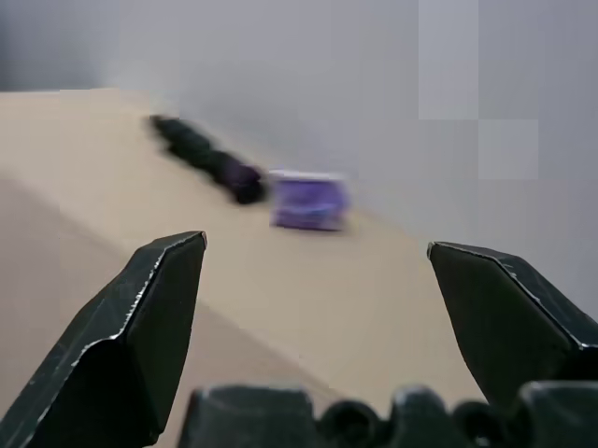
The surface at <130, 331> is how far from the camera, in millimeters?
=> 58mm
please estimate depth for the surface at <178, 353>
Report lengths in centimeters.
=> 7.9cm
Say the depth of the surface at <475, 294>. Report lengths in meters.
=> 0.081m
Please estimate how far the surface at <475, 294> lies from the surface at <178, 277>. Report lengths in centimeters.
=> 6.5cm
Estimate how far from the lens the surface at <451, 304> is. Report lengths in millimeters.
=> 93mm
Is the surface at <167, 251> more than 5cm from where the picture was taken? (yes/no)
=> Yes
